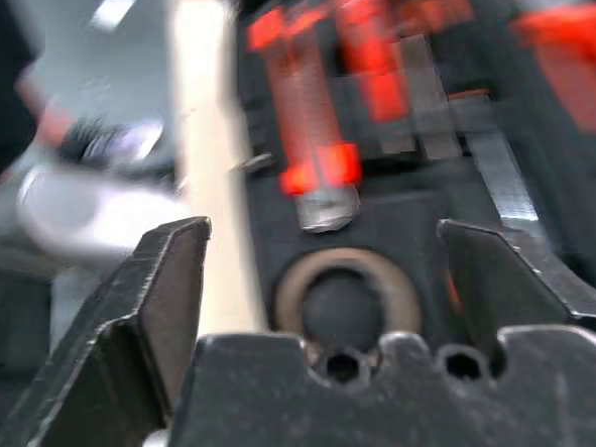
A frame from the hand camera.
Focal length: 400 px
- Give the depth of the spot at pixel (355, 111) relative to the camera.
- Roughly 19.4 centimetres from the viewpoint.
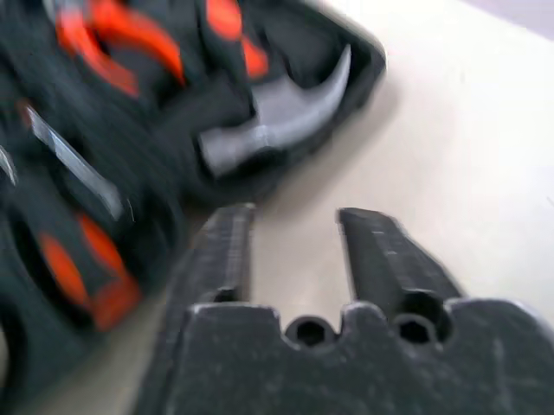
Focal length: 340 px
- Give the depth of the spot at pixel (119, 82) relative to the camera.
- Roughly 19.2 centimetres from the viewpoint.
